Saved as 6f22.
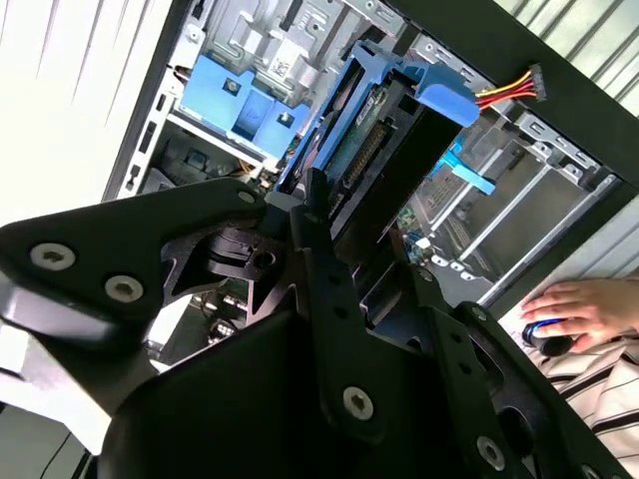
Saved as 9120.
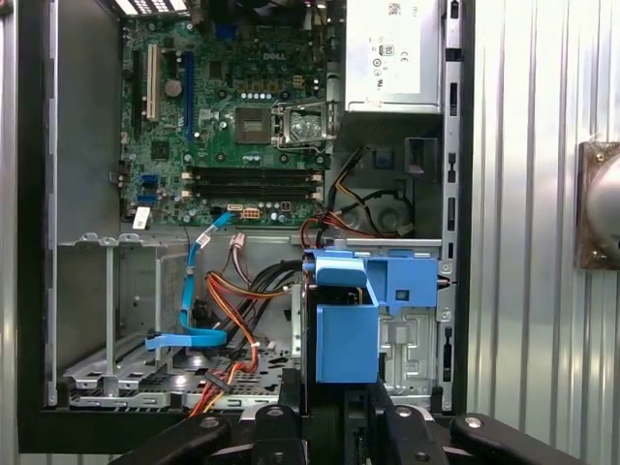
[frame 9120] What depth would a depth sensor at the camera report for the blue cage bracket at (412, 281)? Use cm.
30.4

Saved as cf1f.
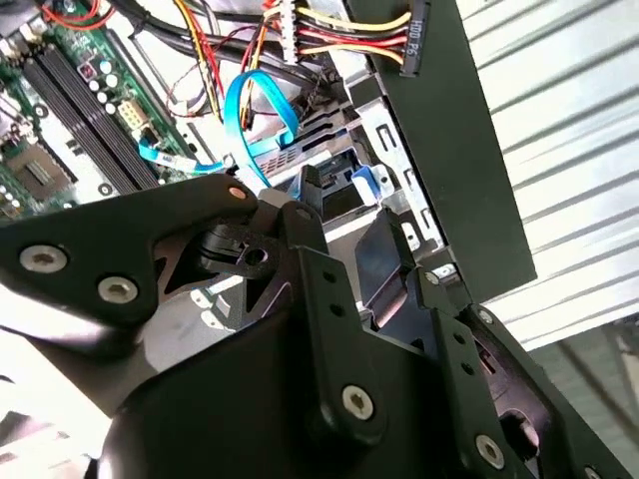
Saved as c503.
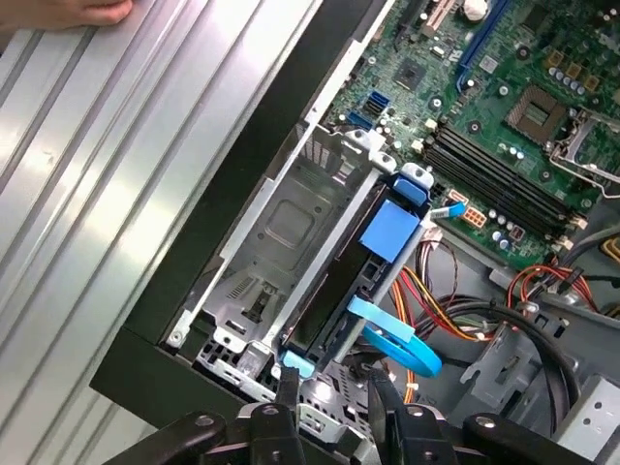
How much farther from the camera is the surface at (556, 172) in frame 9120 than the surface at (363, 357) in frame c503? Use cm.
19.0

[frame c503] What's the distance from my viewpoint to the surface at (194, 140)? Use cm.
35.0

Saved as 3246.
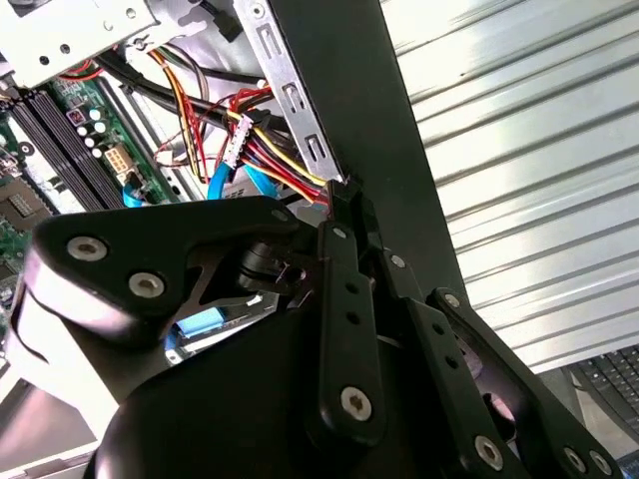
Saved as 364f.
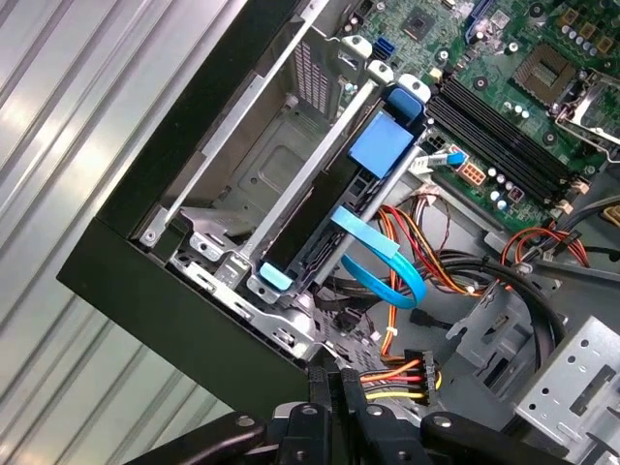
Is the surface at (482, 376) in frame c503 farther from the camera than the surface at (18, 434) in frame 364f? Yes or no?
No

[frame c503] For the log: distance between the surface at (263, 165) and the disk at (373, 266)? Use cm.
7.8

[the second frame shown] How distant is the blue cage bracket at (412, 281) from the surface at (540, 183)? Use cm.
29.0

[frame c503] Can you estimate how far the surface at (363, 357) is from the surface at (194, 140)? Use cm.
23.9

